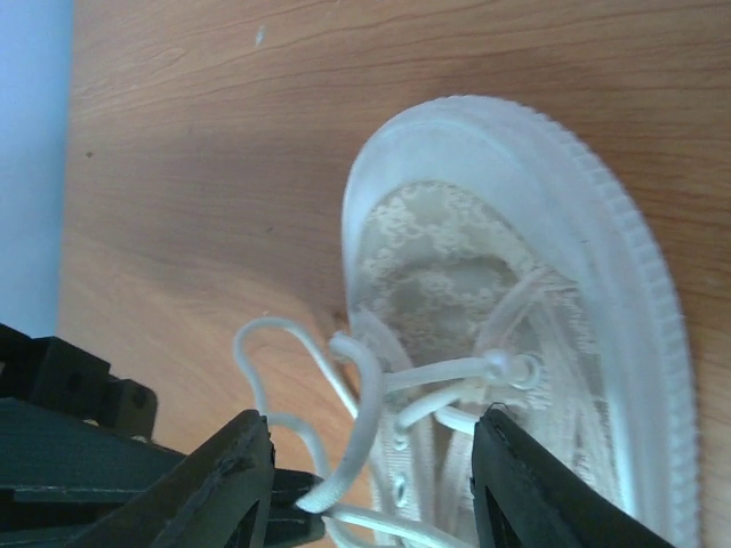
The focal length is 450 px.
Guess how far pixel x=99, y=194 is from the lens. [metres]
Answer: 0.480 metres.
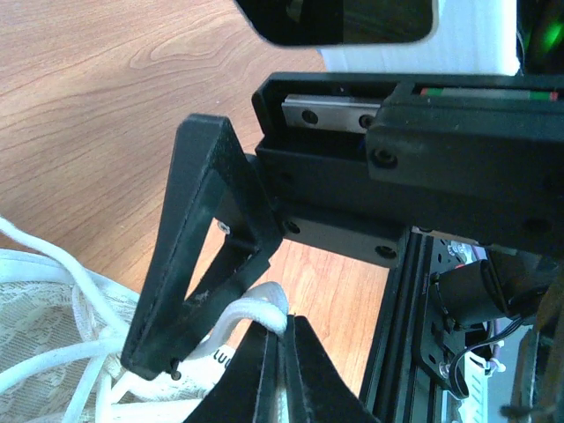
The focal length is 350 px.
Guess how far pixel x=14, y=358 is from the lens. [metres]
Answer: 0.134 metres.
